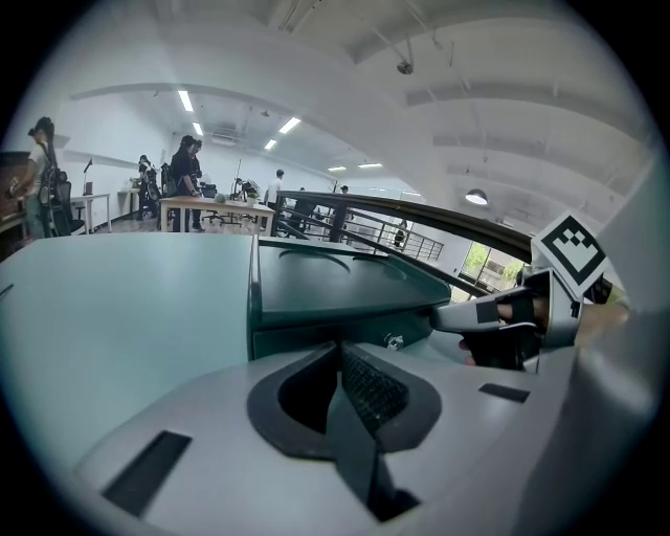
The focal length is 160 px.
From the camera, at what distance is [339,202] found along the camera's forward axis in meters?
0.98

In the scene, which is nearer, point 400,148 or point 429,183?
point 400,148

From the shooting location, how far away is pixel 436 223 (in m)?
0.52

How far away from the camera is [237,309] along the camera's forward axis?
0.17 m

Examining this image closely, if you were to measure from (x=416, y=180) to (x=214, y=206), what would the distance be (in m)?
4.14

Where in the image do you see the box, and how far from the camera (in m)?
(344,286), 0.138 m

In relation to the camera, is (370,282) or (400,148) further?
(400,148)

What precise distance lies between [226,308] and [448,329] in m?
0.24

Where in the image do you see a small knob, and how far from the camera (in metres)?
(395, 340), 0.147 metres

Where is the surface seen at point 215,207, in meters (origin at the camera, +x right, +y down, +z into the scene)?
(-1.192, -0.599, 1.303)

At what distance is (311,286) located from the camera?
0.399 feet

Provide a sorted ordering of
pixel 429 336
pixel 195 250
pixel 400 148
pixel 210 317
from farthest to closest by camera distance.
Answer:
pixel 400 148
pixel 195 250
pixel 429 336
pixel 210 317

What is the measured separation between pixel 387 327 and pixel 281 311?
10.0 centimetres

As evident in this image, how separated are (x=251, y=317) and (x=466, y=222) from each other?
2.014ft

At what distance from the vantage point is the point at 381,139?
95.08 inches

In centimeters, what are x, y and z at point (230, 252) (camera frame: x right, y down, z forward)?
(-22.4, -3.2, 30.4)

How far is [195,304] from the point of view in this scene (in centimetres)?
14.8

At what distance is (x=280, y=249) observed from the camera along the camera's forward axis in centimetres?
18.1

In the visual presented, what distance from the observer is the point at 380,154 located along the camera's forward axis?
2.58 metres
